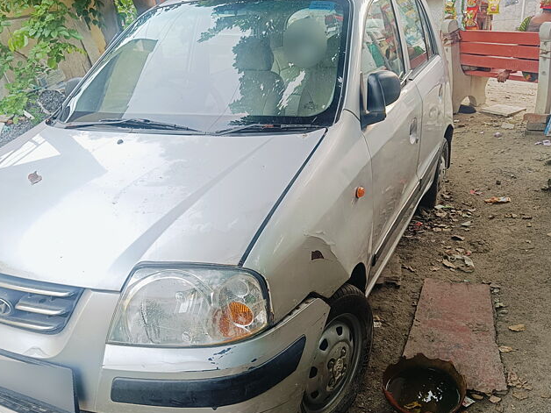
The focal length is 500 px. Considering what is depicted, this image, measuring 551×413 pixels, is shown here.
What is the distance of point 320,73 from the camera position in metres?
2.31

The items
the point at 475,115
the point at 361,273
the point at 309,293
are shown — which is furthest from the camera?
the point at 475,115

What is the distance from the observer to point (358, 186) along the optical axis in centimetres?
209

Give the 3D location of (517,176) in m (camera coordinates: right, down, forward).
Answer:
(2.29, -0.28, 4.74)

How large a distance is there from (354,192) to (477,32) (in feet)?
17.8

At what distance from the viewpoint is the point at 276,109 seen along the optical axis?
224cm

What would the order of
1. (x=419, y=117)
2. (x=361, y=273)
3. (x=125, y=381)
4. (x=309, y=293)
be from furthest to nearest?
(x=419, y=117)
(x=361, y=273)
(x=309, y=293)
(x=125, y=381)

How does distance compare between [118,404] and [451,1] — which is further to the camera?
[451,1]

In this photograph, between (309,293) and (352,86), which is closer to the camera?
(309,293)

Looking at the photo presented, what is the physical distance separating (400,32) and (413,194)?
1.00 metres

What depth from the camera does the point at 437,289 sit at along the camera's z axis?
3.13m

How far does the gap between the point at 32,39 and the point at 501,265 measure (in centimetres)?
595

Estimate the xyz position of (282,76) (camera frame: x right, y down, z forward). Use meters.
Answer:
(0.03, -0.62, 2.36)

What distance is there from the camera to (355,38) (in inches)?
94.1

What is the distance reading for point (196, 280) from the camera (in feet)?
4.88

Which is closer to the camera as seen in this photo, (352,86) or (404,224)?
(352,86)

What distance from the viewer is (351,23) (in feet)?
7.96

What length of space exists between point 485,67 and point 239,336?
6212 millimetres

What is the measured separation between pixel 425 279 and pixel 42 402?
243 centimetres

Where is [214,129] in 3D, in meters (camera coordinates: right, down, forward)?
(-0.27, -0.34, 2.20)

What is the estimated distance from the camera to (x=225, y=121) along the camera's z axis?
2.24 meters

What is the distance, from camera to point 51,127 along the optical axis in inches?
99.5

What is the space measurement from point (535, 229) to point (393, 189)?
176cm
